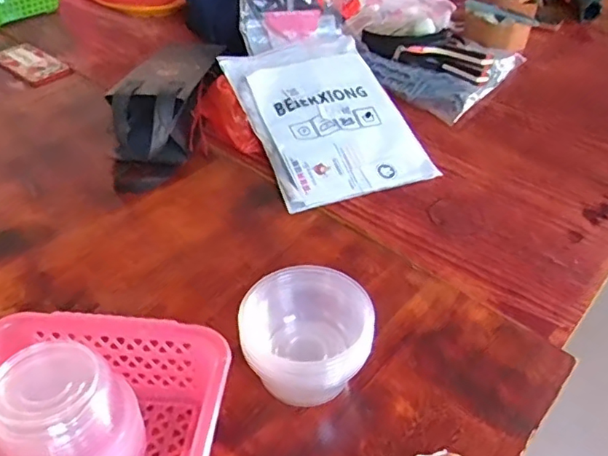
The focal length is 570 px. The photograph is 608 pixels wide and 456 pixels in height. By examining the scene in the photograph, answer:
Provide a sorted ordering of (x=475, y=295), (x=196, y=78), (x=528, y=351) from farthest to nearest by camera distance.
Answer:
(x=196, y=78) > (x=475, y=295) > (x=528, y=351)

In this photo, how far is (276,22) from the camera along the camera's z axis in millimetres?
922

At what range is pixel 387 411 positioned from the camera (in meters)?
0.533

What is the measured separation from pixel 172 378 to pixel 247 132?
1.348 feet

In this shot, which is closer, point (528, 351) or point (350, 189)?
point (528, 351)

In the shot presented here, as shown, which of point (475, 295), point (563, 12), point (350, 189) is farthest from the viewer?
point (563, 12)

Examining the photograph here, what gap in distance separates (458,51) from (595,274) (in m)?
0.454

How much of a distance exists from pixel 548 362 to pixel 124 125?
1.926 feet

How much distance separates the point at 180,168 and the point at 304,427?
40.8 cm

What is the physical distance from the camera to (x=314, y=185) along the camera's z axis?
74.8cm

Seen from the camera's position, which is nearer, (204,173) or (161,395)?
(161,395)

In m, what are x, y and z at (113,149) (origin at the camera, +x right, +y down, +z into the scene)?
(-0.265, -0.109, 0.792)

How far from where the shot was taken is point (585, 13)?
126.3 centimetres

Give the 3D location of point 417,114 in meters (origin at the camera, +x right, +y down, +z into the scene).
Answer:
(0.182, -0.182, 0.900)

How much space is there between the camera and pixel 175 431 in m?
0.503

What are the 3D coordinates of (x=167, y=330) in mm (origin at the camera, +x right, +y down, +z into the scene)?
(-119, 90, 498)

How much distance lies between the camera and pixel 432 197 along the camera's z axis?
2.518 ft

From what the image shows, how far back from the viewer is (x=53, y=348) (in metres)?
0.441

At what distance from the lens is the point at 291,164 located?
0.765 m

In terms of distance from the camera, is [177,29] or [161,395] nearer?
[161,395]

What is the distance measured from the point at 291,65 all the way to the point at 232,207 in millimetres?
281

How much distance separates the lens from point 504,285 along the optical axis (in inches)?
25.55

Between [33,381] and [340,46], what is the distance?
2.276ft
